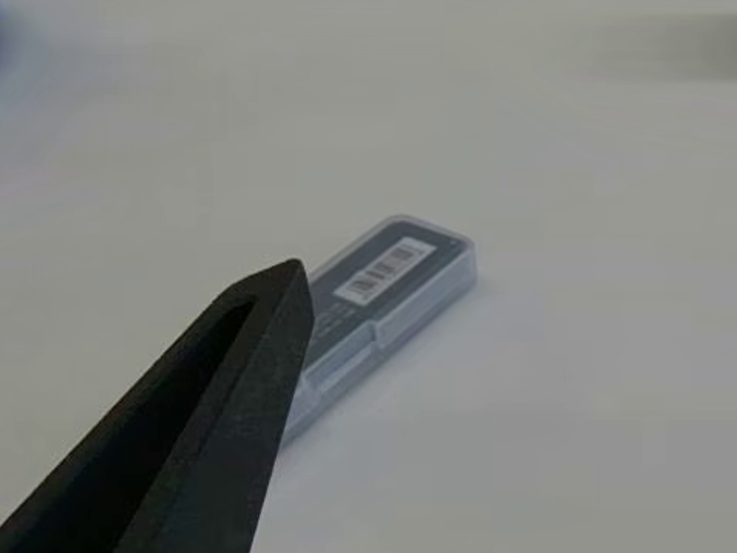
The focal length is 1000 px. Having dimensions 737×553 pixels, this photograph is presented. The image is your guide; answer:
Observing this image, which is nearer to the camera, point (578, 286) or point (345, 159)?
point (578, 286)

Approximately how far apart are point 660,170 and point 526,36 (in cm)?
13.7

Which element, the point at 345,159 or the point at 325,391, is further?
the point at 345,159

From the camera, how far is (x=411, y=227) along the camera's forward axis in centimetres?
35.6

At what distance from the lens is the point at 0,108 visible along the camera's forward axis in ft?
1.638

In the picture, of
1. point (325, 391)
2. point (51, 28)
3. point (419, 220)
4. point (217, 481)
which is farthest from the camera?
point (51, 28)

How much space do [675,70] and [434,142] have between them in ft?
0.392

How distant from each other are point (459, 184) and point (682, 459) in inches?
6.37

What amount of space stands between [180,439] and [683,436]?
212 mm

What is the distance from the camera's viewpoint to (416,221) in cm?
36.1

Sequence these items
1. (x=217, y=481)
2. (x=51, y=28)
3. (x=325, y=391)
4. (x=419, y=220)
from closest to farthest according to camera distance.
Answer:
1. (x=217, y=481)
2. (x=325, y=391)
3. (x=419, y=220)
4. (x=51, y=28)

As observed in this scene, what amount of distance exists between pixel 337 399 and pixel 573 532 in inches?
3.54

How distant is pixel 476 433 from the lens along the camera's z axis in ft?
0.974

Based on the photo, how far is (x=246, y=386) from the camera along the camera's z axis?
0.109m

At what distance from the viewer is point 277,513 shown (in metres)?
0.288

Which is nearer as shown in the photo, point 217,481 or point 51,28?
point 217,481

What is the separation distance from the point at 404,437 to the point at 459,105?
0.193 meters

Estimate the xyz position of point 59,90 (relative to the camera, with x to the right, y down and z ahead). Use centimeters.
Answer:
(-13.7, -8.4, 50.7)

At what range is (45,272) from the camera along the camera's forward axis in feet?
1.290

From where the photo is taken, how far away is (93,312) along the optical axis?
0.371 meters

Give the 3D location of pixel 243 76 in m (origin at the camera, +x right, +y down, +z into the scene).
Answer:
(-0.055, -0.093, 0.497)

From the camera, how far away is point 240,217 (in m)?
0.403

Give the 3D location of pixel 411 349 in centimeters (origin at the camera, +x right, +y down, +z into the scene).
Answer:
(1.5, 2.4, 32.9)
